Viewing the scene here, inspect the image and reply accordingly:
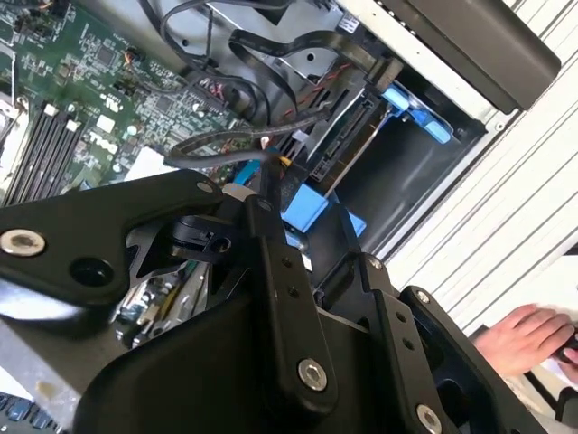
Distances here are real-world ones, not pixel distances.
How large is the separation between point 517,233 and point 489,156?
0.104 metres

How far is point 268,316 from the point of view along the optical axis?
0.075 meters

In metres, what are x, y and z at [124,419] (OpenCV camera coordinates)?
(-0.024, 0.030, 0.052)

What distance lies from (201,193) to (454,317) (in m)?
0.443

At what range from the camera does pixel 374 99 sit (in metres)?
0.203

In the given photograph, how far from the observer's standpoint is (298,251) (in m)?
0.100

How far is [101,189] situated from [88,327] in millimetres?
36

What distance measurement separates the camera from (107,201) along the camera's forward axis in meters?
0.085

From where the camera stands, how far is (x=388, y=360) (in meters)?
0.081

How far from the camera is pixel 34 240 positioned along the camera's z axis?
2.62 inches

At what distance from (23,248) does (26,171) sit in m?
0.350

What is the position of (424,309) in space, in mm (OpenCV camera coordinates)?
(43, 30, 112)

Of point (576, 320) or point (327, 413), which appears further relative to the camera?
point (576, 320)

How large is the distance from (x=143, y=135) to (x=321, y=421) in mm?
324

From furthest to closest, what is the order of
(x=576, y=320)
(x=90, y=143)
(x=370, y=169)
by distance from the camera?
(x=576, y=320) > (x=90, y=143) > (x=370, y=169)

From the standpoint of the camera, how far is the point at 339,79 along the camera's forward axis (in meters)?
0.244

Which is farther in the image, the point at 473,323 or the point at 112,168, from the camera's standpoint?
the point at 473,323

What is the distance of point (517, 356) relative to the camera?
0.595 m

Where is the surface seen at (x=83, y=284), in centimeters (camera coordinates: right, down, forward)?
(-3.8, 1.3, 6.6)

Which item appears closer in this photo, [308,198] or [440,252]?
[308,198]

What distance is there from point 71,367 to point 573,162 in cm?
45.8

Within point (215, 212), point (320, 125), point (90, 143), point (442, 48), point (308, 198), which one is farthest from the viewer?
point (90, 143)

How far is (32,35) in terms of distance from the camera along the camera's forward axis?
0.297 metres
